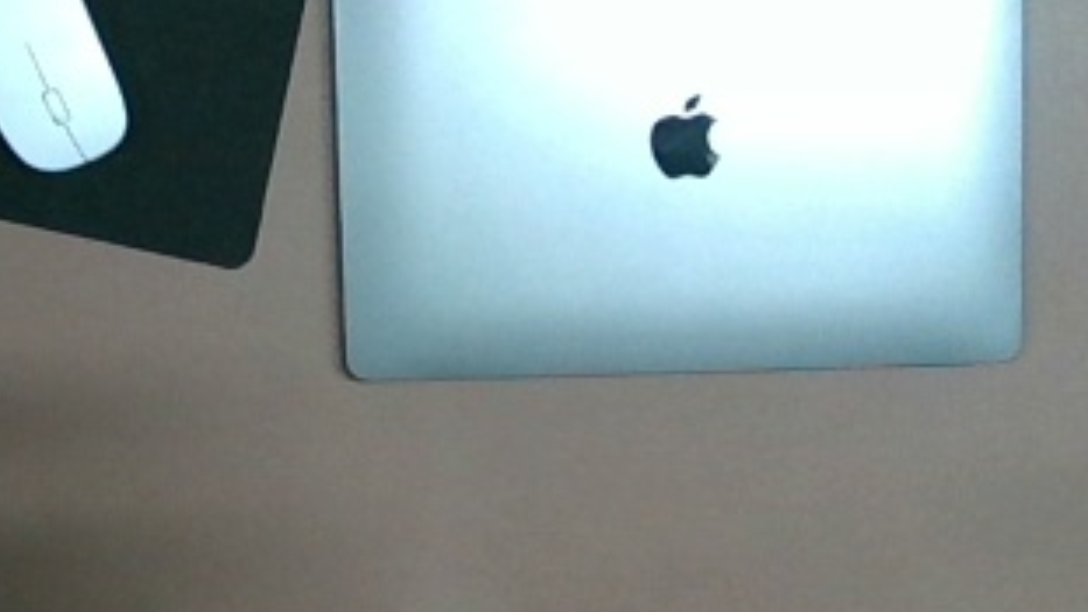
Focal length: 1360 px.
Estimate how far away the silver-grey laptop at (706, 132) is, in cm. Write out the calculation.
Real span ~ 30.2 cm
Edge pixels: (336, 144), (1018, 123)
Span in pixels = sqrt((1018 - 336)**2 + (144 - 123)**2) = 682 px
Depth = focal length * real span / span in pixels = 1360 * 30.2 / 682 = 60.2 cm
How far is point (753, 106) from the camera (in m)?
0.598
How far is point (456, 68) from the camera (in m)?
0.600
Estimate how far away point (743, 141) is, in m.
0.599
